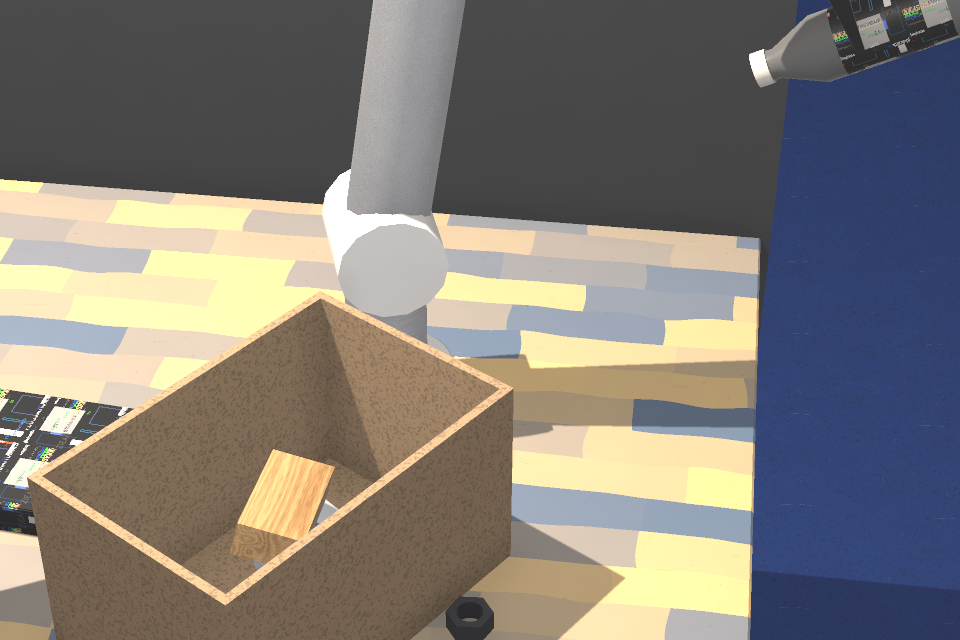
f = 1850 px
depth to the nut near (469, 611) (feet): 5
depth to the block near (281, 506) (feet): 4
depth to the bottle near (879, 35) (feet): 5
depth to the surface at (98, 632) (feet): 4
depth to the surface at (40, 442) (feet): 5
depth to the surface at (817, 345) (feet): 11
